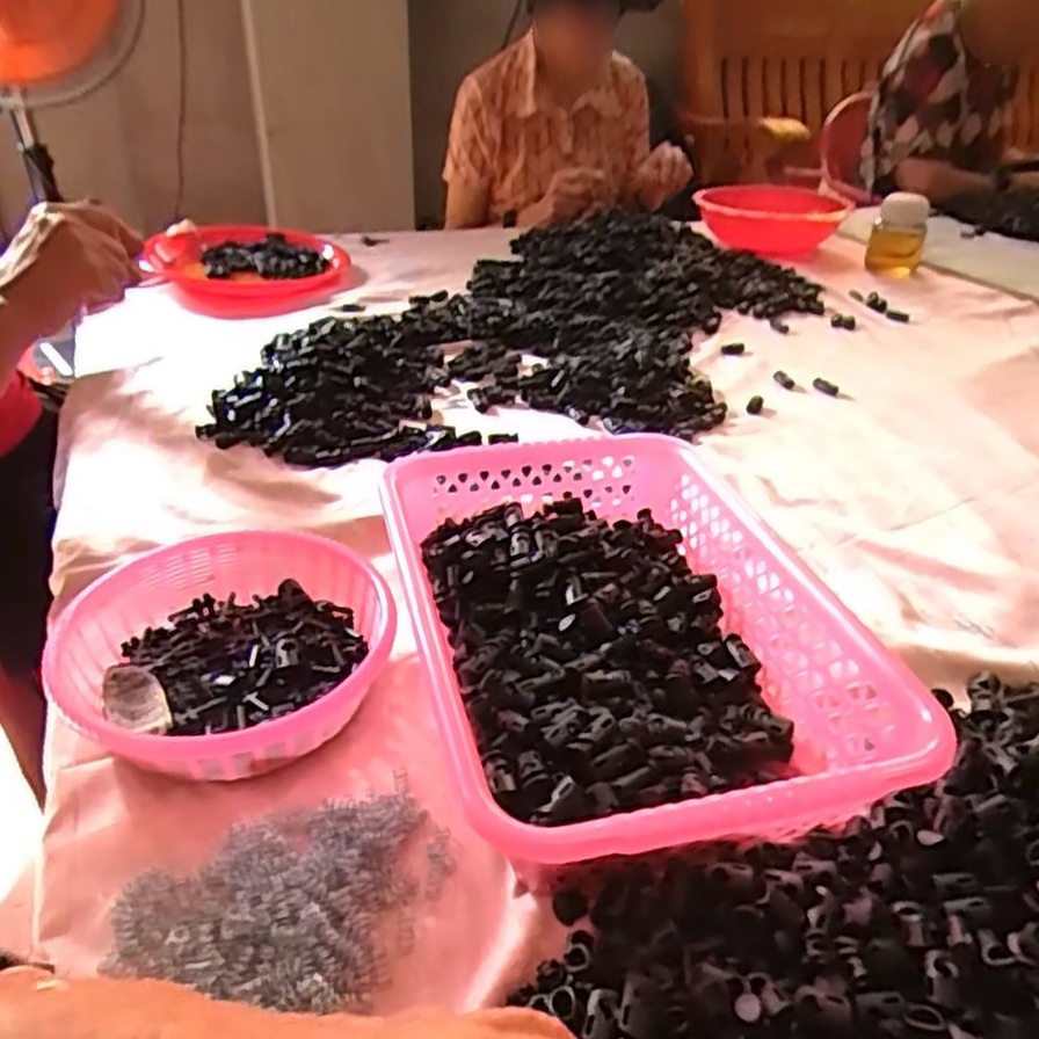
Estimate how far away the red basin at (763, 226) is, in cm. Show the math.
Opposite edges: (697, 208), (852, 208)
Real size ~ 25.8 cm
Size in pixels = 852 - 697 = 155 px
Focal length ~ 810 px
Depth = focal length * real size / size in pixels = 810 * 25.8 / 155 = 134.8 cm
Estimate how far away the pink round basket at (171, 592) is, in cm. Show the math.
Opposite edges: (43, 654), (390, 654)
Real size ~ 18.8 cm
Size in pixels = 390 - 43 = 347 px
Depth = focal length * real size / size in pixels = 810 * 18.8 / 347 = 43.9 cm
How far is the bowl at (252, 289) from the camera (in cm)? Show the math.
Opposite edges: (148, 266), (351, 266)
Real size ~ 26.1 cm
Size in pixels = 351 - 148 = 203 px
Depth = focal length * real size / size in pixels = 810 * 26.1 / 203 = 104.1 cm
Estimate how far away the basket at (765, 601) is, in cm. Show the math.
Opposite edges: (468, 820), (936, 697)
Real size ~ 26.5 cm
Size in pixels = sqrt((936 - 468)**2 + (820 - 697)**2) = 484 px
Depth = focal length * real size / size in pixels = 810 * 26.5 / 484 = 44.3 cm
